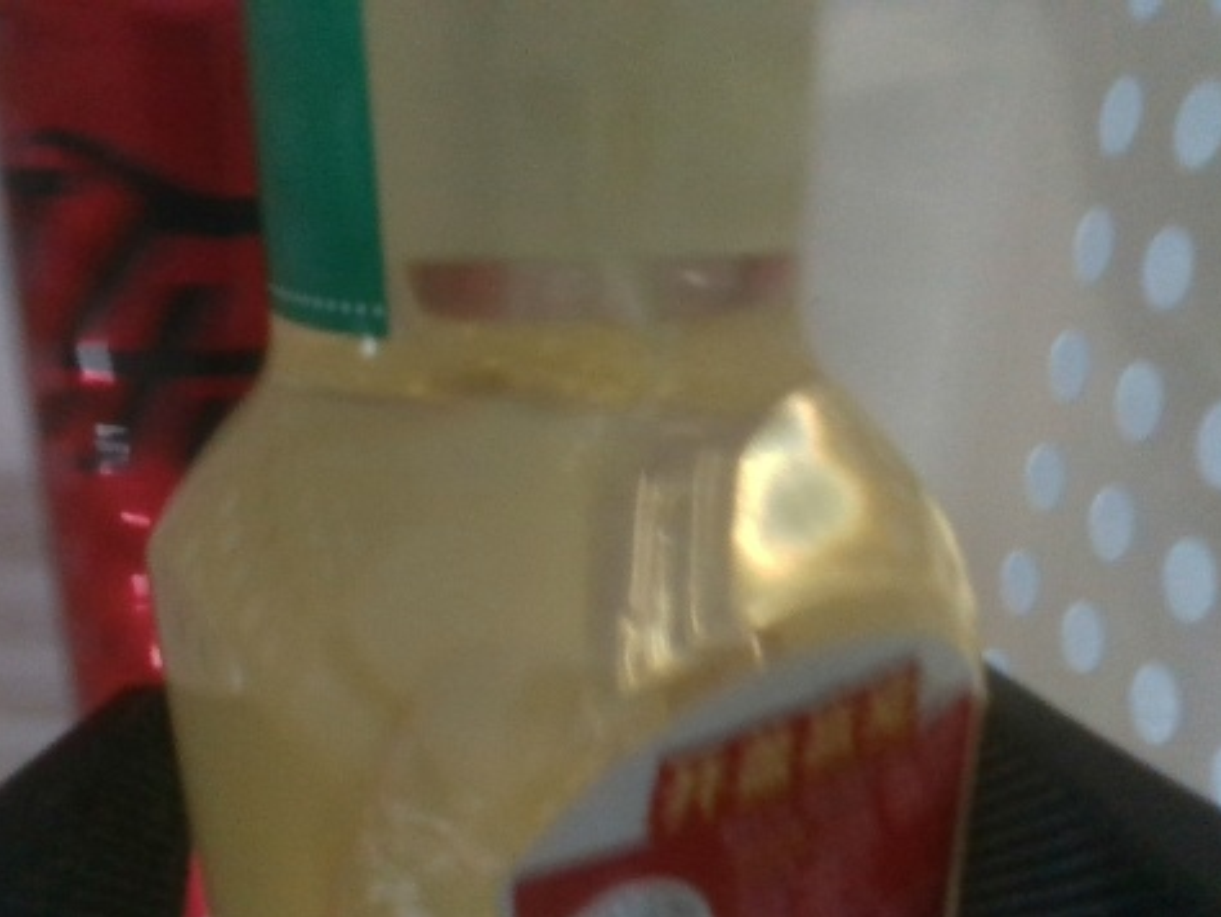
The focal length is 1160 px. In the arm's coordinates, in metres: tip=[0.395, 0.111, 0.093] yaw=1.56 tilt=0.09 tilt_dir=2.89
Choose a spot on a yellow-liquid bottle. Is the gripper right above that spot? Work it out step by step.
Yellow-liquid bottle: pixel (567, 519)
Spot straight below the gripper: (553, 767)
Offset right in the picture: about 0.005 m
Offset up in the picture: about 0.012 m
Picture right, in the arm's axes = (cos(yaw), sin(yaw)) = (cos(1.56), sin(1.56)) = (0.011, 1.000)
Picture up, in the arm's axes = (-sin(yaw), cos(yaw)) = (-1.000, 0.011)
Move = offset right * picture right + offset up * picture up = 0.005 * (0.011, 1.000) + 0.012 * (-1.000, 0.011) = (-0.012, 0.005) m
Goal = tip + move = (0.395, 0.111) + (-0.012, 0.005) = (0.383, 0.116) m
Distance to move = sqrt((-0.012)^2 + 0.005^2) = 0.013 m
Lined up (within 0.02 m)? 0.013 < 0.02, so yes
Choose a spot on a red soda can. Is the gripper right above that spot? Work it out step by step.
Red soda can: pixel (117, 310)
Spot straight below the gripper: (553, 767)
Offset right in the picture: about -0.067 m
Offset up in the picture: about 0.035 m
Picture right, in the arm's axes = (cos(yaw), sin(yaw)) = (cos(1.56), sin(1.56)) = (0.011, 1.000)
Picture up, in the arm's axes = (-sin(yaw), cos(yaw)) = (-1.000, 0.011)
Move = offset right * picture right + offset up * picture up = -0.067 * (0.011, 1.000) + 0.035 * (-1.000, 0.011) = (-0.036, -0.067) m
Goal = tip + move = (0.395, 0.111) + (-0.036, -0.067) = (0.359, 0.044) m
Distance to move = sqrt((-0.036)^2 + (-0.067)^2) = 0.076 m
Lined up (within 0.02 m)? 0.076 >= 0.02, so no
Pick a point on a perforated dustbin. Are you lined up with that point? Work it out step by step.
Perforated dustbin: pixel (1211, 338)
Spot straight below the gripper: (553, 767)
Offset right in the picture: about 0.111 m
Offset up in the picture: about 0.026 m
Picture right, in the arm's axes = (cos(yaw), sin(yaw)) = (cos(1.56), sin(1.56)) = (0.011, 1.000)
Picture up, in the arm's axes = (-sin(yaw), cos(yaw)) = (-1.000, 0.011)
Move = offset right * picture right + offset up * picture up = 0.111 * (0.011, 1.000) + 0.026 * (-1.000, 0.011) = (-0.025, 0.111) m
Goal = tip + move = (0.395, 0.111) + (-0.025, 0.111) = (0.370, 0.222) m
Distance to move = sqrt((-0.025)^2 + 0.111^2) = 0.114 m
Lined up (within 0.02 m)? 0.114 >= 0.02, so no
